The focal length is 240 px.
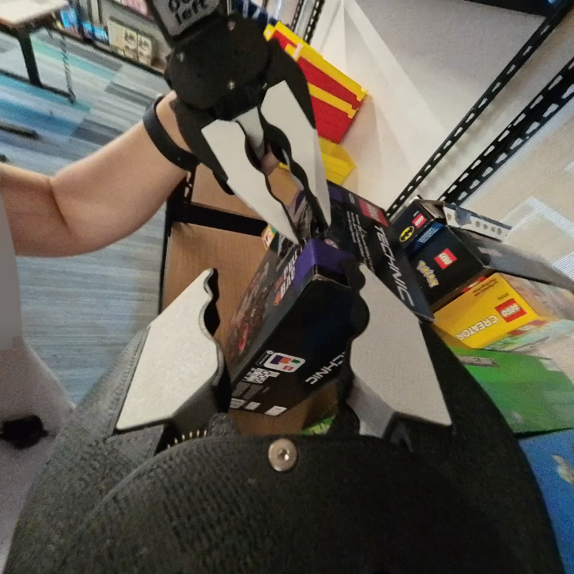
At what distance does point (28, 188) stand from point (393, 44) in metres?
1.109

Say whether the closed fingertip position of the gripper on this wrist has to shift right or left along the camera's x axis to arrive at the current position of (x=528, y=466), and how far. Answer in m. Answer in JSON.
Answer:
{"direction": "right", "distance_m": 0.054}

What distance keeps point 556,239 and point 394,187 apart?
16.47 inches

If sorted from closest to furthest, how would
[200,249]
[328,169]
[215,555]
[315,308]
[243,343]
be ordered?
[215,555], [315,308], [243,343], [200,249], [328,169]

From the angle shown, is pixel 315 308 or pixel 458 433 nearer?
pixel 458 433

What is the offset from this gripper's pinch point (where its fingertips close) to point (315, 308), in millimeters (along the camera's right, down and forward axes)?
(20, 27, 0)

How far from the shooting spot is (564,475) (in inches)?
6.81

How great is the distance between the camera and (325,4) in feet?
4.170

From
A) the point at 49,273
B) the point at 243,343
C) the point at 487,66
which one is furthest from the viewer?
the point at 49,273

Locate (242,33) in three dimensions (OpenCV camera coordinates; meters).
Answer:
(-0.031, -0.172, 0.164)

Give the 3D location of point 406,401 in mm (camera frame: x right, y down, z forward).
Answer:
(32, 31, 64)

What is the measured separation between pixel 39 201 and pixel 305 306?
328mm

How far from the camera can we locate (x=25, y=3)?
6.035 ft

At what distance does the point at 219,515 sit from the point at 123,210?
0.331 m

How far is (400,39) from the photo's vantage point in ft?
2.588

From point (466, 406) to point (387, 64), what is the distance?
1150 millimetres

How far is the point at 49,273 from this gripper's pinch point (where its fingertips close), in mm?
1936

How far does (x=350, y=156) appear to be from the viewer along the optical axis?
3.152 ft

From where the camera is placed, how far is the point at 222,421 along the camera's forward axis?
5.9cm

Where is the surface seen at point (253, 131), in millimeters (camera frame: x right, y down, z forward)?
(-27, -123, 191)

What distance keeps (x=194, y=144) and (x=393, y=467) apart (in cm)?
19.8

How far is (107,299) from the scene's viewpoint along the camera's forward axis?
4.936 feet

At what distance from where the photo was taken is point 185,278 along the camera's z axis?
1.349 ft

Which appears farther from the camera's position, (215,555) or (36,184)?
(36,184)

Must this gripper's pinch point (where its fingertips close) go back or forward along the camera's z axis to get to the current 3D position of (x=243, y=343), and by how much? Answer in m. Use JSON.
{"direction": "forward", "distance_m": 0.091}

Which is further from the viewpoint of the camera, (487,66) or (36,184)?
(487,66)

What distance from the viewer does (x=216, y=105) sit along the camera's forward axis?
166 millimetres
